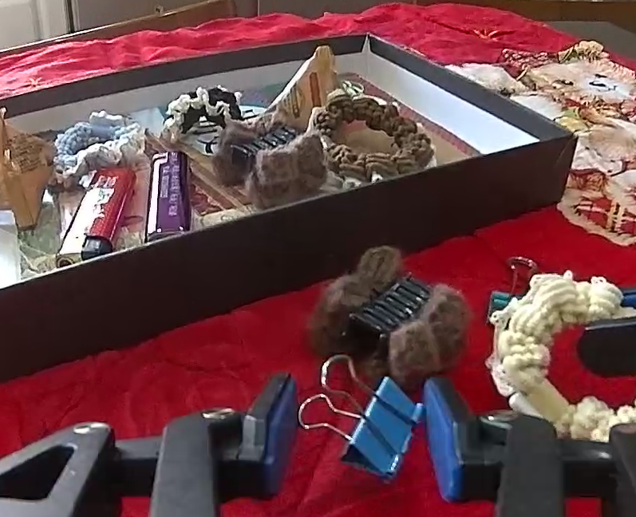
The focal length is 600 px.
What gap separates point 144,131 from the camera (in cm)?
34.5

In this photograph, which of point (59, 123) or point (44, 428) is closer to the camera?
point (44, 428)

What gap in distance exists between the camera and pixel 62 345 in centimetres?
20.8

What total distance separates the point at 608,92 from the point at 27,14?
1.582 m

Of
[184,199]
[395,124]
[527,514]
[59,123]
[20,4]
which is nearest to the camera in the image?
[527,514]

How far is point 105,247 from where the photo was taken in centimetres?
25.0

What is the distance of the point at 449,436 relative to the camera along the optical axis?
10.9 cm

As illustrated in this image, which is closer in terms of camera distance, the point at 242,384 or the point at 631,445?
the point at 631,445

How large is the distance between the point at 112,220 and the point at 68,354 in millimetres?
76

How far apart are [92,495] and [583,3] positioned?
103.8 cm

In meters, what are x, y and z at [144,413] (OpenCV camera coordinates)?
(-0.061, 0.054, 0.196)

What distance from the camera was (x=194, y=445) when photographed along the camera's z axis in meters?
0.095

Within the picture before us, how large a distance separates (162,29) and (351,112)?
43.8 centimetres

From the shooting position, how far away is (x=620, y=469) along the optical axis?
0.269ft

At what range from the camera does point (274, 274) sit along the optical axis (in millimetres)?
240

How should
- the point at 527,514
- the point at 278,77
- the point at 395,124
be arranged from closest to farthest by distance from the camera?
the point at 527,514, the point at 395,124, the point at 278,77

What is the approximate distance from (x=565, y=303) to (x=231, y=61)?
0.310 m

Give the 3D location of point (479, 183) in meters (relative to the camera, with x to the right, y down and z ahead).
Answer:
(0.076, -0.035, 0.271)

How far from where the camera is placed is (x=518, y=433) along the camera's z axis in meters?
0.097

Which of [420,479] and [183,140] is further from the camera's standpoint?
[183,140]

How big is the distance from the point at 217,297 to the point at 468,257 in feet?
0.386

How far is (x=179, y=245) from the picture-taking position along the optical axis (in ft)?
0.692

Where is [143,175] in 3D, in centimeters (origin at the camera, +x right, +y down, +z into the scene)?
(-9.9, -4.6, 32.4)
